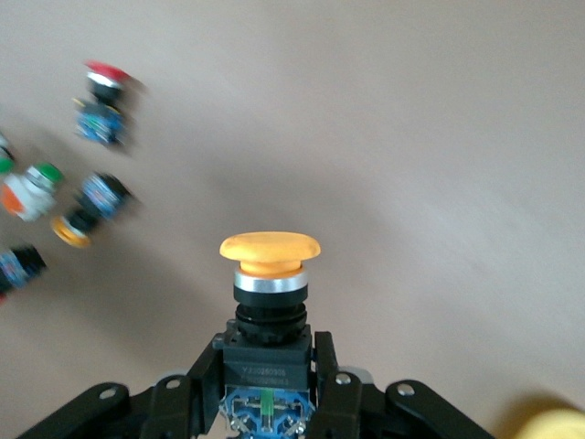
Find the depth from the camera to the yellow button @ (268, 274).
About 129 mm.

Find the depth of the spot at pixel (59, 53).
About 399 mm.

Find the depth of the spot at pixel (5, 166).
About 409 mm.

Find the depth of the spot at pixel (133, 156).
About 387 mm.

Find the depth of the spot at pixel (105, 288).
About 406 mm.

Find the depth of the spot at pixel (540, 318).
About 311 mm.

